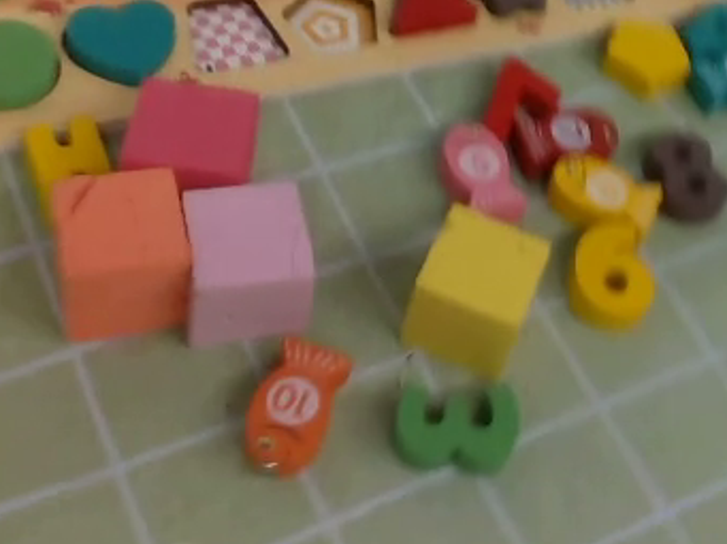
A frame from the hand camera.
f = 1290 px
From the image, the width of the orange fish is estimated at 23 mm.
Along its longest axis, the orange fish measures 40 mm.
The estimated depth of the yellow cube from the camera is 391 mm.
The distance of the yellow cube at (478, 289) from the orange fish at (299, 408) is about 62 mm.
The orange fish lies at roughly 377 mm from the camera.
